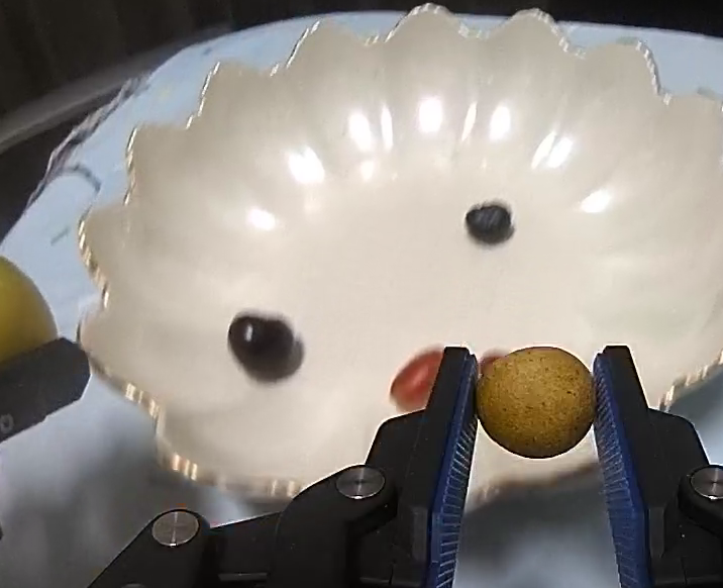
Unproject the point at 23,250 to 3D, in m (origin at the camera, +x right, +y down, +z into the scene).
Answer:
(-0.215, -0.018, 0.349)

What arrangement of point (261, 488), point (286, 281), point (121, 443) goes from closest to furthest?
1. point (261, 488)
2. point (121, 443)
3. point (286, 281)

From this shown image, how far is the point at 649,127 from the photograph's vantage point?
0.260 m

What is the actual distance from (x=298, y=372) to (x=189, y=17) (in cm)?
49.1

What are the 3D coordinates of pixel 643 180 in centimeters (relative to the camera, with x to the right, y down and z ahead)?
(12.9, -5.1, 26.2)

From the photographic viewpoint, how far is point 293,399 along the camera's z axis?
0.251 meters

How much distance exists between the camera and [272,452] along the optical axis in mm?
225

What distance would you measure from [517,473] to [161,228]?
19.8 cm

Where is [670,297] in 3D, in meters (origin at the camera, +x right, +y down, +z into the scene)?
(0.120, 0.004, 0.223)

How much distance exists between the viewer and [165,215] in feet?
0.940

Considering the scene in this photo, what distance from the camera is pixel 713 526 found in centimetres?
6.4

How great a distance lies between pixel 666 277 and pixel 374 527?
0.202 meters

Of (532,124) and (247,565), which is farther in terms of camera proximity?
(532,124)

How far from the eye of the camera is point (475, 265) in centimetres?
28.1

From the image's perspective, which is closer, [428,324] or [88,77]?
[428,324]

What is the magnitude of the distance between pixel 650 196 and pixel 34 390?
25.3 centimetres

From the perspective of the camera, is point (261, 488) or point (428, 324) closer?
point (261, 488)

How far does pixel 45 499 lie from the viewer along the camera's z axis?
0.804ft

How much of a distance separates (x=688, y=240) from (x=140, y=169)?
0.816 ft

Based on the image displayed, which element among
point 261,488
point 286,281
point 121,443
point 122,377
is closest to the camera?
point 261,488

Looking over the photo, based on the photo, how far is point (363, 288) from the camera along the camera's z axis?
28.5 centimetres

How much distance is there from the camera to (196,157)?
1.008 ft

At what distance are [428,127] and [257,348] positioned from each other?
163 mm
